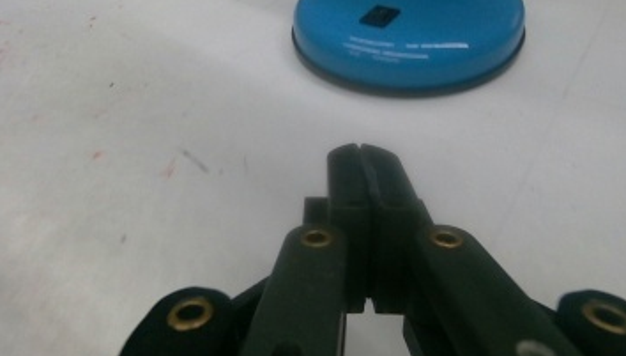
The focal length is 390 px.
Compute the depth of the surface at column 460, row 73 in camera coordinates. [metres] ~0.193 m
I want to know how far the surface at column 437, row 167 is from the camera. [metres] ~0.167 m
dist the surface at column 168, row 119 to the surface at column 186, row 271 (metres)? ~0.096 m
